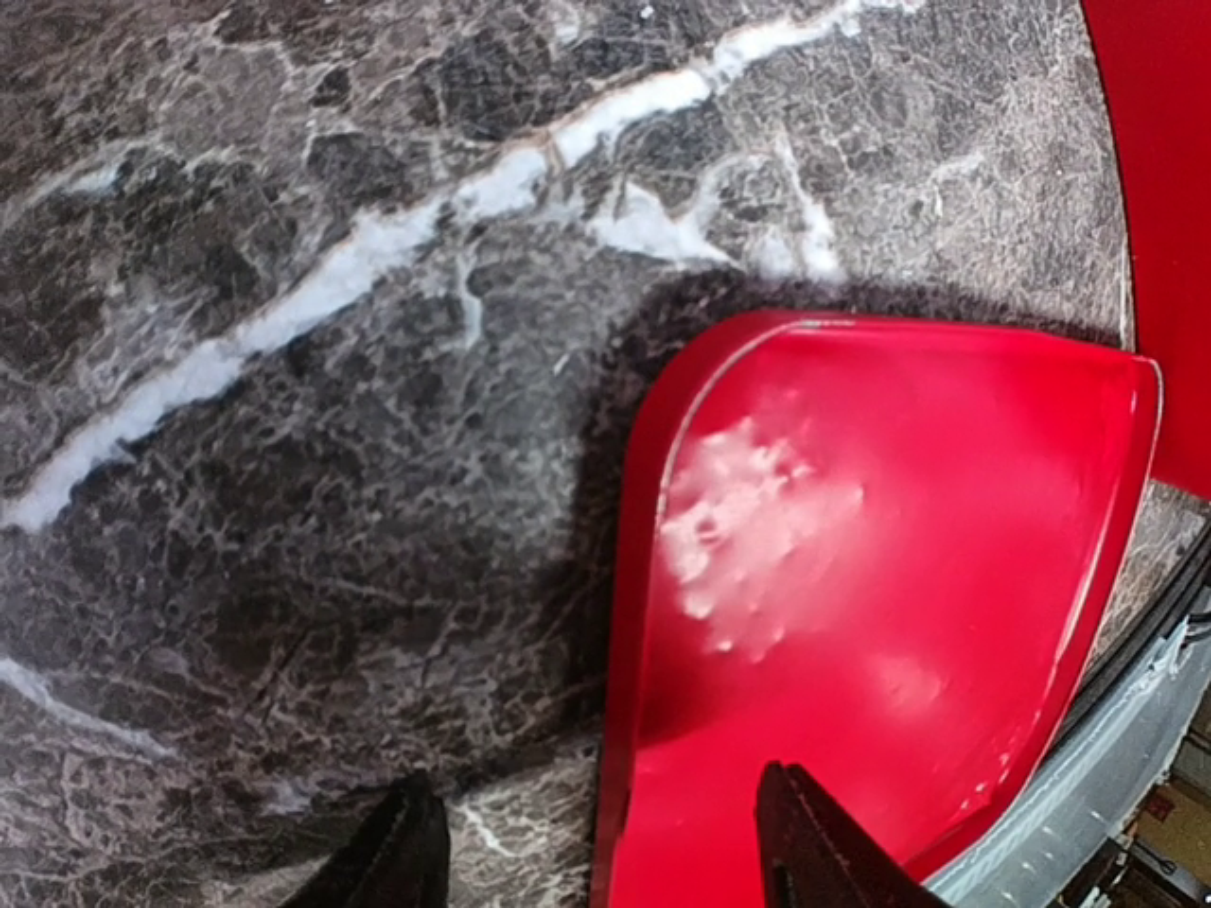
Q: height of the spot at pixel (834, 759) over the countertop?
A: 0.0 inches.
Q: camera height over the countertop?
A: 3.0 inches.
